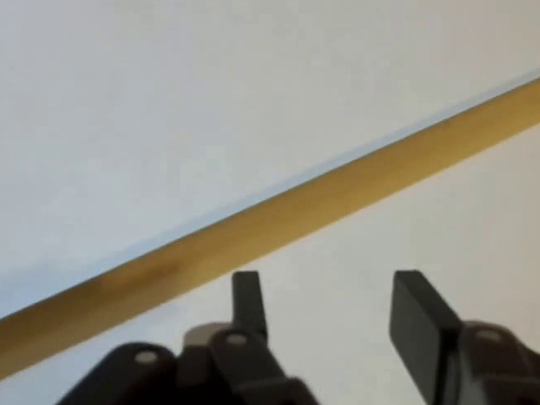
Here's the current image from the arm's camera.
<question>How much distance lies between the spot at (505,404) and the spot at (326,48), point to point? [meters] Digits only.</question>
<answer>0.221</answer>
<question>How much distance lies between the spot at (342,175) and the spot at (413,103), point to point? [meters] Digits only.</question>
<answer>0.058</answer>
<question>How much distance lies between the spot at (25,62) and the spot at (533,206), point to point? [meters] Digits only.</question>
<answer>0.265</answer>
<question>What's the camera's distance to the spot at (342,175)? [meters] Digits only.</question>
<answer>0.288</answer>
